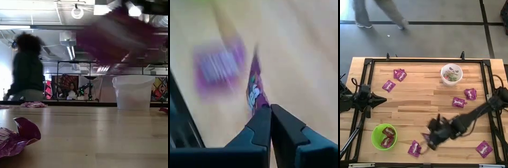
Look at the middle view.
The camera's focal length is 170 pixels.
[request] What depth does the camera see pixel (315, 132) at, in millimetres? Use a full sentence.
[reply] The z-distance from the camera to pixel (315, 132) is 69mm.
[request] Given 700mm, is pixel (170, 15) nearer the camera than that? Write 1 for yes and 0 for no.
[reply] 1
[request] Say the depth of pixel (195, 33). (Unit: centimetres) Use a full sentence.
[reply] Pixel (195, 33) is at a depth of 29.2cm.
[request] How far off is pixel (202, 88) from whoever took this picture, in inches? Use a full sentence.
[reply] Measured from the camera, pixel (202, 88) is 11.0in away.
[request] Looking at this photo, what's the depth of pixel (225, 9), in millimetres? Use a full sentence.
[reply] The distance between the lens and pixel (225, 9) is 277mm.
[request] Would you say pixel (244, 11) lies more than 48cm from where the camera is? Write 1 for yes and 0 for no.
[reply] 0
